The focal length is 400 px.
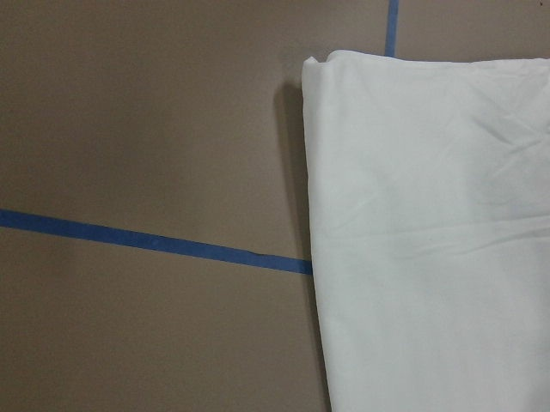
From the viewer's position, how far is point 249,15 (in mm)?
306

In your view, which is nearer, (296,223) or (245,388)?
(245,388)

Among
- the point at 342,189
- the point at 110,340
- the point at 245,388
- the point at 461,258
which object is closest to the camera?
the point at 110,340

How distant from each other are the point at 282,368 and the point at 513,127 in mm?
287

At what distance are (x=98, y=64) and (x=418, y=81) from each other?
0.243 m

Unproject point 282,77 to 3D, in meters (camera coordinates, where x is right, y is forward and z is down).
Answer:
(0.005, 0.308, -0.101)

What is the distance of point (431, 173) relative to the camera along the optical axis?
0.321 metres

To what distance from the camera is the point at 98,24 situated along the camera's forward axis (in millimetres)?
266

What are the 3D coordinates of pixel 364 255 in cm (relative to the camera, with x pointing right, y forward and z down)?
(6.6, 29.3, 3.5)

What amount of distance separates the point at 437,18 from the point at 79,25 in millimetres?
309

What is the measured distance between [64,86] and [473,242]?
1.058ft

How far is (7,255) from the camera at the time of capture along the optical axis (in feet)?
0.753

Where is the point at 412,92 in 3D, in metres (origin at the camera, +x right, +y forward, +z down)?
(0.112, 0.326, -0.095)

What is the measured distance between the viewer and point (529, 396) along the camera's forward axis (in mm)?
326

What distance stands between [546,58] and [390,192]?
0.773 feet

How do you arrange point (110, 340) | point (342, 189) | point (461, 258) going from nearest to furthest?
1. point (110, 340)
2. point (342, 189)
3. point (461, 258)

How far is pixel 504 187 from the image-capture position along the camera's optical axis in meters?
0.345

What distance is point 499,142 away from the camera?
0.349 meters

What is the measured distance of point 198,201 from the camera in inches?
10.71

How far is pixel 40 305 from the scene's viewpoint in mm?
232

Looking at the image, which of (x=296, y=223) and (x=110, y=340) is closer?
(x=110, y=340)

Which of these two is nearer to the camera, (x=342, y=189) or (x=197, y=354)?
(x=197, y=354)

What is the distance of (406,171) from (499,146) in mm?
103
